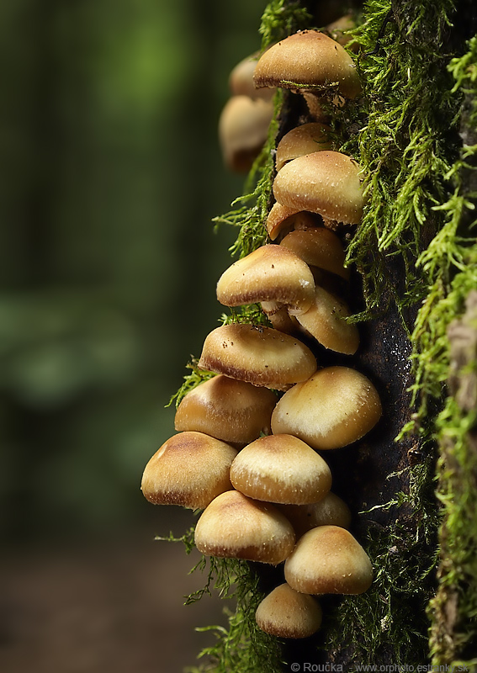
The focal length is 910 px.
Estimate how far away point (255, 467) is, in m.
0.263
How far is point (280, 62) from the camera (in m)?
0.279
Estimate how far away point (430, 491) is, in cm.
27.3
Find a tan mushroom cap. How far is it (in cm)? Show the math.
Pixel: (257, 356)
Edges: (204, 346), (316, 366)
Size in pixels = √((316 − 204)² + (366 − 346)²) = 114 px
Actual size ≈ 3.5 cm
Depth = focal length × actual size / size in pixels = 910 × 3.5 / 114 = 27.9 cm
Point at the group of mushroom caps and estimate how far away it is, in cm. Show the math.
Pixel: (259, 362)
Edges: (259, 623), (314, 30)
Size in pixels = √((314 − 259)² + (623 − 30)²) = 596 px
Actual size ≈ 18.1 cm
Depth = focal length × actual size / size in pixels = 910 × 18.1 / 596 = 27.6 cm
